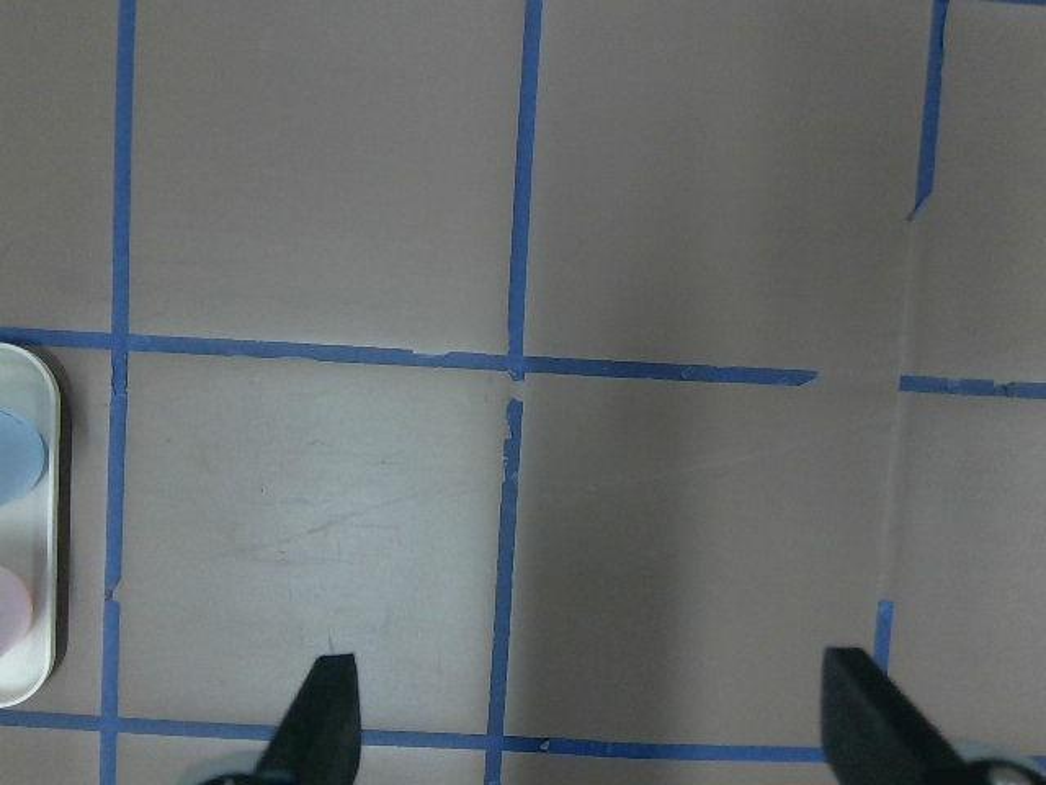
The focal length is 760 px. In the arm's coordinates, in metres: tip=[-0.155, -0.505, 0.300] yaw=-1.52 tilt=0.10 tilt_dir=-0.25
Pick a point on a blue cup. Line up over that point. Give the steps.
Blue cup: pixel (23, 453)
Where the gripper would land: (537, 480)
Error right in the image ~ -0.300 m
Error up in the image ~ 0.025 m
Image right, in the arm's axes = (cos(yaw), sin(yaw)) = (cos(-1.52), sin(-1.52)) = (0.051, -0.999)
Image up, in the arm's axes = (-sin(yaw), cos(yaw)) = (0.999, 0.051)
Move = error right * image right + error up * image up = -0.300 * (0.051, -0.999) + 0.025 * (0.999, 0.051) = (0.010, 0.301) m
New position = tip + move = (-0.155, -0.505) + (0.010, 0.301) = (-0.145, -0.204) m
Distance to move = sqrt(0.010**2 + 0.301**2) = 0.301 m
Lined up to begin with (within 0.02 m)? 0.301 >= 0.02, so no
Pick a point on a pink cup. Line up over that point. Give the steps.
Pink cup: pixel (17, 604)
Where the gripper would land: (537, 480)
Error right in the image ~ -0.314 m
Error up in the image ~ -0.065 m
Image right, in the arm's axes = (cos(yaw), sin(yaw)) = (cos(-1.52), sin(-1.52)) = (0.051, -0.999)
Image up, in the arm's axes = (-sin(yaw), cos(yaw)) = (0.999, 0.051)
Move = error right * image right + error up * image up = -0.314 * (0.051, -0.999) + (-0.065) * (0.999, 0.051) = (-0.081, 0.310) m
New position = tip + move = (-0.155, -0.505) + (-0.081, 0.310) = (-0.236, -0.195) m
Distance to move = sqrt((-0.081)**2 + 0.310**2) = 0.320 m
Lined up to begin with (within 0.02 m)? 0.320 >= 0.02, so no
